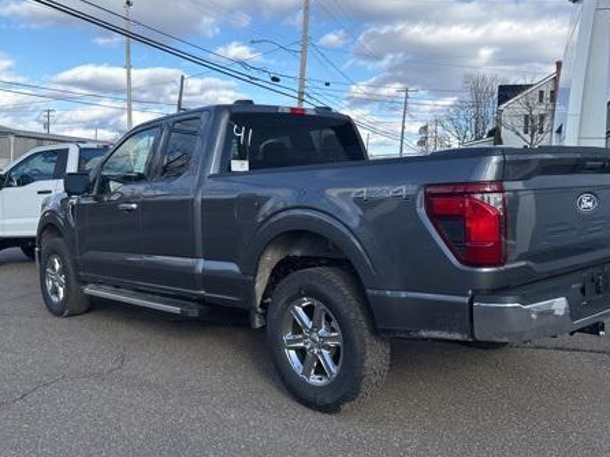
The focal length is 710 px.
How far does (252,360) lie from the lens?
18.9 ft

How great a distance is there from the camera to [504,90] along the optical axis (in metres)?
65.7

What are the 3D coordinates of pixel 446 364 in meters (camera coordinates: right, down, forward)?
(1.09, 1.04, 5.59)

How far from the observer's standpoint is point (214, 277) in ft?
17.4

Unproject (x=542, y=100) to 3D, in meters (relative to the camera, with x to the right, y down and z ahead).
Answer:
(18.64, -10.08, 56.52)

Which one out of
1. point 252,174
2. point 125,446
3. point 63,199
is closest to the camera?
point 125,446

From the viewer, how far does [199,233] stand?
5.40 m

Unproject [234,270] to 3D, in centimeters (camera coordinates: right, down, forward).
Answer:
(-51, 30, 513)

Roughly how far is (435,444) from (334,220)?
1.40 m

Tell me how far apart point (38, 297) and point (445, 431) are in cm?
589

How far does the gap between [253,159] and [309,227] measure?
1.36m

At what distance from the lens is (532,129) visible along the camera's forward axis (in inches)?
1875

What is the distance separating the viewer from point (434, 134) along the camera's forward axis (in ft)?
232

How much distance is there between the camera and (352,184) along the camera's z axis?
4.27 meters

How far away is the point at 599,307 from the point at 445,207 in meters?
1.31

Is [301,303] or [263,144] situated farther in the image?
[263,144]

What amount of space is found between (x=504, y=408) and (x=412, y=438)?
2.67 ft

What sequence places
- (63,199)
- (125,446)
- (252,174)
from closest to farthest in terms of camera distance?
(125,446)
(252,174)
(63,199)

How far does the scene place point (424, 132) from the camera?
70319 millimetres

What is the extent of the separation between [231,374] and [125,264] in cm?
154

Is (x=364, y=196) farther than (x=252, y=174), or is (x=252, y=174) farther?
(x=252, y=174)

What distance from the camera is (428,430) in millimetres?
4310

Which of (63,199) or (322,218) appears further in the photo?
(63,199)
